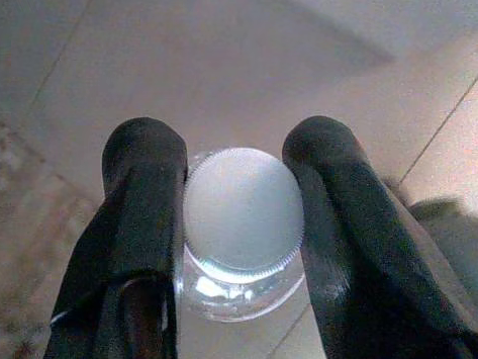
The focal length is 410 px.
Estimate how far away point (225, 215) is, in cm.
8.2
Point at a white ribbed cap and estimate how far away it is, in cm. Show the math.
Location: (242, 208)
Opposite edges: (243, 148), (243, 278)
Apparent span = 278 - 148 = 130 px
True span ~ 2.7 cm
Depth = focal length * true span / apparent span = 410 * 2.7 / 130 = 8.5 cm
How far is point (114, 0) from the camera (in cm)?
69.9
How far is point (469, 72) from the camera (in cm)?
61.2
